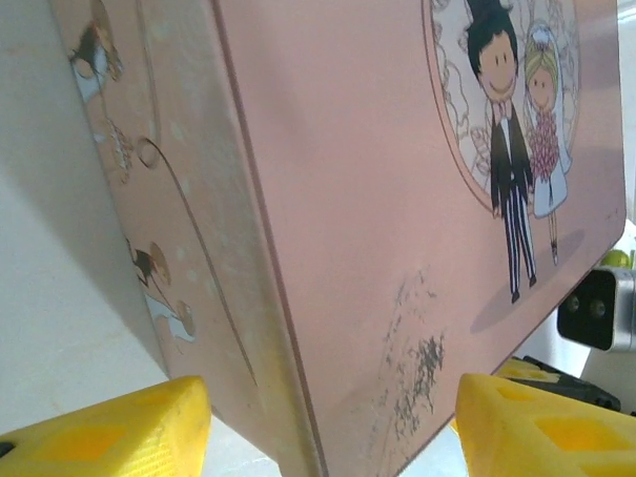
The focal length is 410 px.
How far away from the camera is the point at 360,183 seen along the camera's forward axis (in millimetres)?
90

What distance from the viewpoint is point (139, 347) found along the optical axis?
5.58 inches

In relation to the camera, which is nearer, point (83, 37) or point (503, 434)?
point (503, 434)

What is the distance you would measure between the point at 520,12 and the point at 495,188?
62mm

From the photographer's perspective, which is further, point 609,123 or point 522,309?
point 609,123

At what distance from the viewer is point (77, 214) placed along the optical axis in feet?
0.423

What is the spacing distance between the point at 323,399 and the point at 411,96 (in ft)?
0.239

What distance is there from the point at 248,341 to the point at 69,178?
83 millimetres

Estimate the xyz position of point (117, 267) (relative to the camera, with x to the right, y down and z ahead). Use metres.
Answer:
(-0.066, 0.010, 0.137)

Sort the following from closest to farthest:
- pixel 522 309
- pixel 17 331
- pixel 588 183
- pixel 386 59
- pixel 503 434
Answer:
pixel 503 434 < pixel 386 59 < pixel 17 331 < pixel 522 309 < pixel 588 183

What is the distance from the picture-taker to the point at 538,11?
0.145 m

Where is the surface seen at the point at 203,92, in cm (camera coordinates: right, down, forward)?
(-2.1, -2.6, 7.5)

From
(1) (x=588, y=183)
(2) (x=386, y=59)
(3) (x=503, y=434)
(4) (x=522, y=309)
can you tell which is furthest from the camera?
(1) (x=588, y=183)

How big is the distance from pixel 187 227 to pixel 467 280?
0.079 metres

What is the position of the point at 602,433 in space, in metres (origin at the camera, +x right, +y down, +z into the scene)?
(0.046, 0.032, 0.066)

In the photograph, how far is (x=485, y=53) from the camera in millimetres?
123

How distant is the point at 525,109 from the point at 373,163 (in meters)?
0.081

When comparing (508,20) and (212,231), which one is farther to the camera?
(508,20)

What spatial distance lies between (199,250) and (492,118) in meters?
0.096

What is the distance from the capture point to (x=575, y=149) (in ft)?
0.565

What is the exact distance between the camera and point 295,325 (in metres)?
0.077

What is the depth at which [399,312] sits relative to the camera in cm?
9.8

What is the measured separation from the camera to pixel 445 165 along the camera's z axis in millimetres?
111
